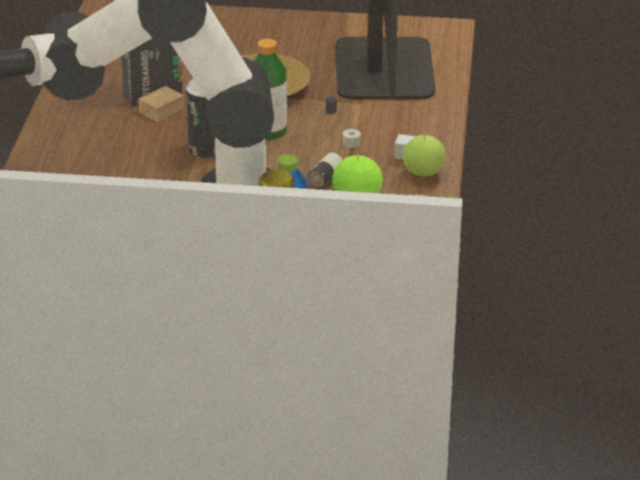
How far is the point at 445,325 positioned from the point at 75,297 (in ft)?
1.704

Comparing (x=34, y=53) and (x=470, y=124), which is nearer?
(x=34, y=53)

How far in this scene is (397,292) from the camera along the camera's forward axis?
261.3cm

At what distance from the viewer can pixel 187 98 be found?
3052mm

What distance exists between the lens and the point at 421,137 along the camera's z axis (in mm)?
3037

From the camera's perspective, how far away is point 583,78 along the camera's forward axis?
481.2 cm

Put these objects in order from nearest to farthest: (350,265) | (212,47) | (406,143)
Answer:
(350,265)
(212,47)
(406,143)

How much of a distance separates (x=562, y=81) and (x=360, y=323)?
2.279m

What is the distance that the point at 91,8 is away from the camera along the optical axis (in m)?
3.554

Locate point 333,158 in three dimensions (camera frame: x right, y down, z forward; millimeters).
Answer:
(21, -130, 3037)

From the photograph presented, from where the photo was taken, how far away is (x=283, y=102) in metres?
3.126

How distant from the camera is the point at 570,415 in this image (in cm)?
366.9

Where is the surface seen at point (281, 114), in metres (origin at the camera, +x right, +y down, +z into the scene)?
(-0.063, -0.206, 3.133)

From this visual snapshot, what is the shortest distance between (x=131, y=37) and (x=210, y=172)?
0.915 feet

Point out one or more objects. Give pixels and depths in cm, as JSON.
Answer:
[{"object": "battery", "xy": [323, 170], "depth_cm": 300.9}, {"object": "monitor", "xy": [371, 63], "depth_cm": 332.2}]

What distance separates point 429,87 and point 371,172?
0.389m

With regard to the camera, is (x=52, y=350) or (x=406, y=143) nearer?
(x=52, y=350)

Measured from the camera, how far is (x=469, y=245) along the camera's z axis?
13.668 ft
